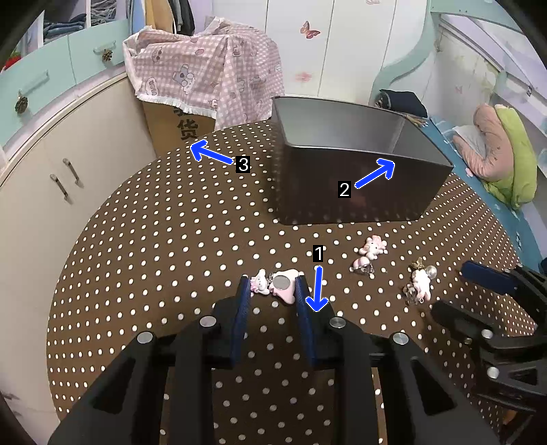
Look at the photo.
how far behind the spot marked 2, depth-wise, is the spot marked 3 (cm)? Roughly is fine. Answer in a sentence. The camera's distance to the spot marked 3 is greater than its distance to the spot marked 2 by 11cm.
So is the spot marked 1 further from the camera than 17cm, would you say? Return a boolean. False
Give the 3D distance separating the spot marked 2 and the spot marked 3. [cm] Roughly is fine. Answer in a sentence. The 3D distance between the spot marked 2 and the spot marked 3 comes to 21cm.
